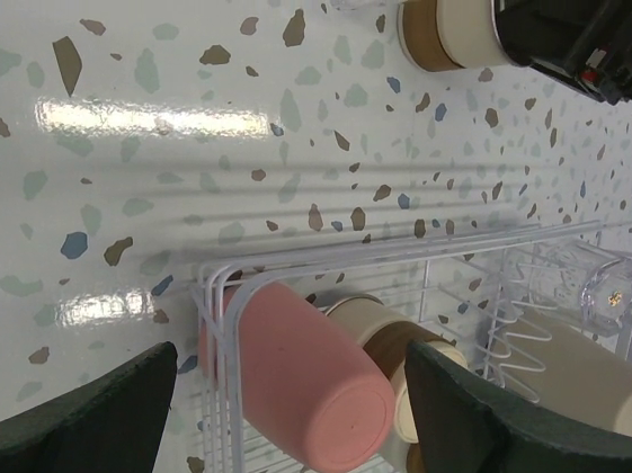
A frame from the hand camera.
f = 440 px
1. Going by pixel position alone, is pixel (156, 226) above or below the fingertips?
Above.
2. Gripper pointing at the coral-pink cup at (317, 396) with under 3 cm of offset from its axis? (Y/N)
N.
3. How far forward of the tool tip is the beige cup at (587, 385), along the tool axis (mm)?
84 mm.
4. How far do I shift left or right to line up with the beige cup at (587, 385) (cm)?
22.8 cm to the right.
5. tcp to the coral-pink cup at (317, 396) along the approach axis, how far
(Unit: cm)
0.5 cm.
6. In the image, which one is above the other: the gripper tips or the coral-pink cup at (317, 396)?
The gripper tips.
